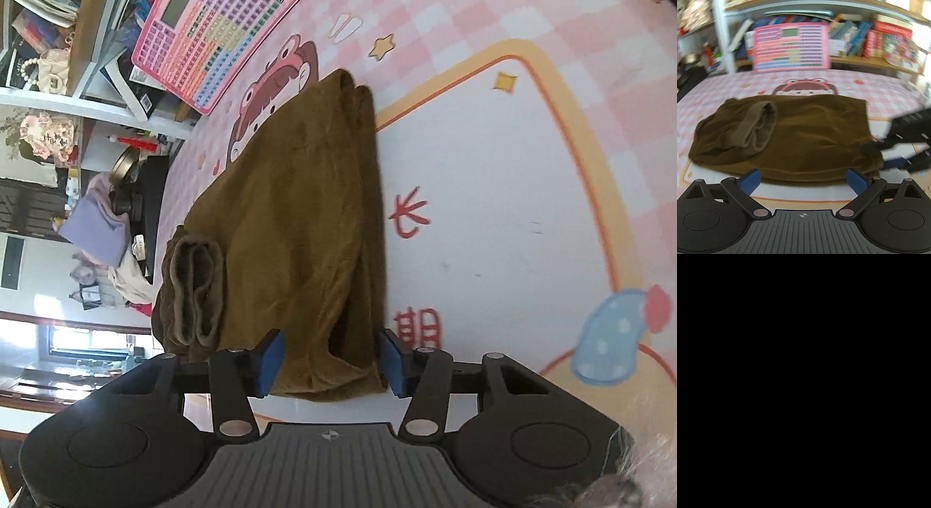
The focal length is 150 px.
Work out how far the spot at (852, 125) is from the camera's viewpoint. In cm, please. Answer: 28.6
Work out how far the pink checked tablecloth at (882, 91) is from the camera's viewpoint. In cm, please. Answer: 42.9
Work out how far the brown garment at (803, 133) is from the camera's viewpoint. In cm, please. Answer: 27.5
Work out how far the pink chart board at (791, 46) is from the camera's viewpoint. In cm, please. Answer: 53.1
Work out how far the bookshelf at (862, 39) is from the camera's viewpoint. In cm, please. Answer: 53.5
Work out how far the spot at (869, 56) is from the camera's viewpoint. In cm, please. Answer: 61.0
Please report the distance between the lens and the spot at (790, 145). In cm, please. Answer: 25.5
